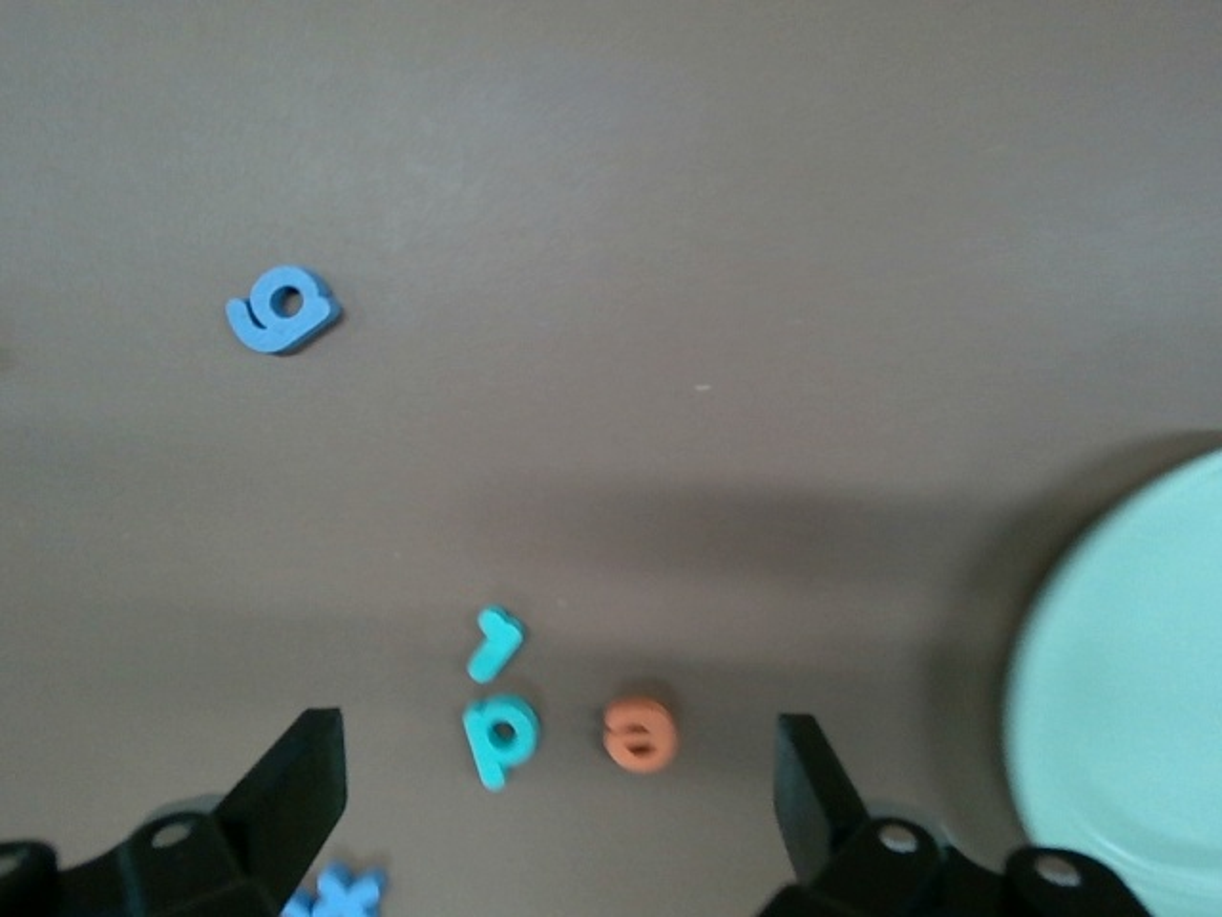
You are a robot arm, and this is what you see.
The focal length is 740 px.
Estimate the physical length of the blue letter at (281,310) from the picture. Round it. 4 cm.
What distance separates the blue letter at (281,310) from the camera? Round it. 25 cm.
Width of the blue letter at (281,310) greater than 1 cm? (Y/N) Y.
